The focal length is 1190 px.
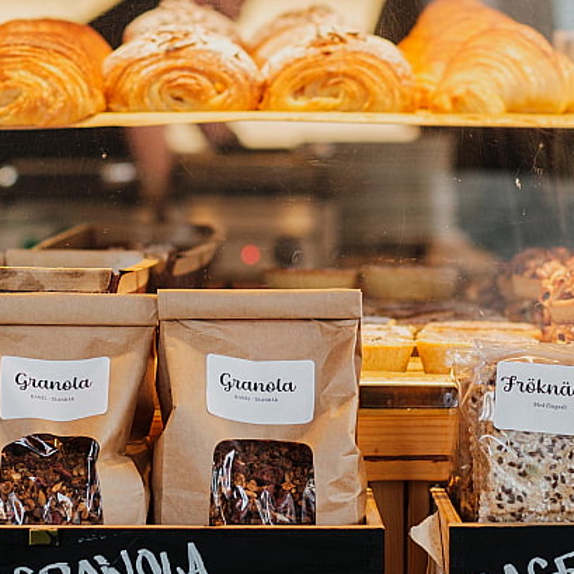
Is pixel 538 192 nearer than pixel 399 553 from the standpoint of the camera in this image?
No

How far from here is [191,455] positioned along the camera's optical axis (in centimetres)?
159

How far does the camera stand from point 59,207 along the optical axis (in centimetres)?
241

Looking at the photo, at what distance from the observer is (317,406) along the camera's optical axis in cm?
161

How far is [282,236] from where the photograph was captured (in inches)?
95.9

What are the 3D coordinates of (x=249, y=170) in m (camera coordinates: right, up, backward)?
(-0.08, 0.24, -2.43)

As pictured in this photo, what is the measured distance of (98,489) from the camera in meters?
1.59

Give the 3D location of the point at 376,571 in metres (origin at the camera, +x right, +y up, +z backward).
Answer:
(0.12, -0.37, -1.57)

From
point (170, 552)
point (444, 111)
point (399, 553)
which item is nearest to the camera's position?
point (170, 552)

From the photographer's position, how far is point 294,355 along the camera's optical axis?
63.3 inches

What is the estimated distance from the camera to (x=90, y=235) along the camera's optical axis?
243 centimetres

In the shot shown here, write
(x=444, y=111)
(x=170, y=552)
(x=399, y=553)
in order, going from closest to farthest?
(x=170, y=552), (x=399, y=553), (x=444, y=111)

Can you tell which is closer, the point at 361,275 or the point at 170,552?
the point at 170,552

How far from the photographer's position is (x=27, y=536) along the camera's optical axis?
1.54 metres

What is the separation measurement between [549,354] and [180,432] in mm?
508

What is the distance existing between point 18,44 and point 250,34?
54 cm

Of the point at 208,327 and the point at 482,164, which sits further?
the point at 482,164

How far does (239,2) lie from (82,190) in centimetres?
53

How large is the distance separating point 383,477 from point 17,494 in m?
0.58

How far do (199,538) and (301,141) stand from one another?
3.54ft

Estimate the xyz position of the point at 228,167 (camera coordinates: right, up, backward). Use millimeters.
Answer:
(-121, 245, -2442)

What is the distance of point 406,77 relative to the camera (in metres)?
2.22

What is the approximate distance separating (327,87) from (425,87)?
8.6 inches
